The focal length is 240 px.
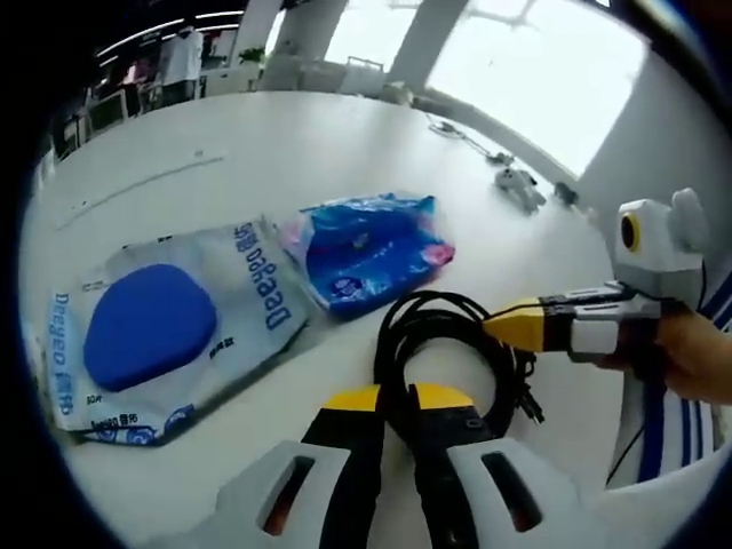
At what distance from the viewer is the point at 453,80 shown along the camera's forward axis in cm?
167.2

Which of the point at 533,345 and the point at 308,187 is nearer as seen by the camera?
the point at 533,345

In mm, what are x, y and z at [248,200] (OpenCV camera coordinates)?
(-131, -75, 189)

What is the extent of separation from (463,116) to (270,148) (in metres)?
2.16

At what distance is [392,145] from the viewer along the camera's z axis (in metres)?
0.41

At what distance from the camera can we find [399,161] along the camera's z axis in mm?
363

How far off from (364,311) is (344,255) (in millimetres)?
40

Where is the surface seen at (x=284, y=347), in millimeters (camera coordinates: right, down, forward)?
(-54, 33, 113)

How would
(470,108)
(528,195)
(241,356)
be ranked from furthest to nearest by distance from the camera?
(470,108) > (528,195) > (241,356)

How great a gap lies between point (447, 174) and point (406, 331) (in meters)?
0.35

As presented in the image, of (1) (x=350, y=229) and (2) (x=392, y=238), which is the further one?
(2) (x=392, y=238)

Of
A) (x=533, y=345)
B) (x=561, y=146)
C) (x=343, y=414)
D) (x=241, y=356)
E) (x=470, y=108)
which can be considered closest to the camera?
(x=343, y=414)

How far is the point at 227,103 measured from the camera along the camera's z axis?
1.284ft

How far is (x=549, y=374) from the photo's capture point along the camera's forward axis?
0.578ft

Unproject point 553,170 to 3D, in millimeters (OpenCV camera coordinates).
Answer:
(1268, -863, 1429)

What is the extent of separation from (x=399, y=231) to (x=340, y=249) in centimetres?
5.8

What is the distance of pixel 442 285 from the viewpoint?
0.20m

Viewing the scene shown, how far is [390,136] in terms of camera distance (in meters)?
0.46

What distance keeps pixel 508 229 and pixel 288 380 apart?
355mm

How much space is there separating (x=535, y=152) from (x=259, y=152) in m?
2.00

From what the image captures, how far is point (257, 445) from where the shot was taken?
85 millimetres

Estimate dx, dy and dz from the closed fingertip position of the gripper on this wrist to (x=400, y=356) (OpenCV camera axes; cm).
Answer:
(0.9, -0.6, 1.6)

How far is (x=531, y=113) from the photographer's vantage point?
136.3cm

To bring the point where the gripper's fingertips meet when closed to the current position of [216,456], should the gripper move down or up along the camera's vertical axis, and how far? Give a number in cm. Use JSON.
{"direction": "down", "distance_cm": 3.4}

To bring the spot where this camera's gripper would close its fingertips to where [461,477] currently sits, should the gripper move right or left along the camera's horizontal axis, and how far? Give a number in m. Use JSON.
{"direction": "right", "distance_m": 0.021}

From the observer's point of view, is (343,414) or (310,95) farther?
(310,95)

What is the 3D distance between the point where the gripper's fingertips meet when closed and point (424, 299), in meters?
0.07
